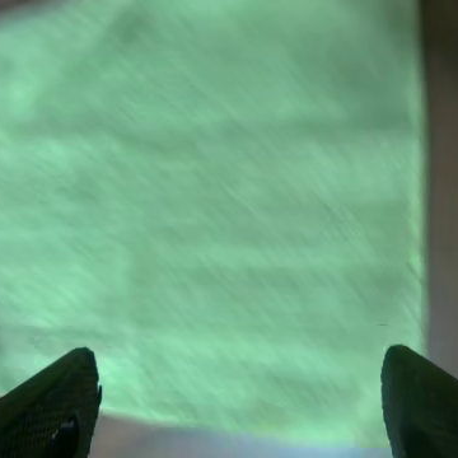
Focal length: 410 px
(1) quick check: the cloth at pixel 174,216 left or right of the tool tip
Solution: Left
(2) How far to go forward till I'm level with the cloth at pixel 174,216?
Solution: 0.132m
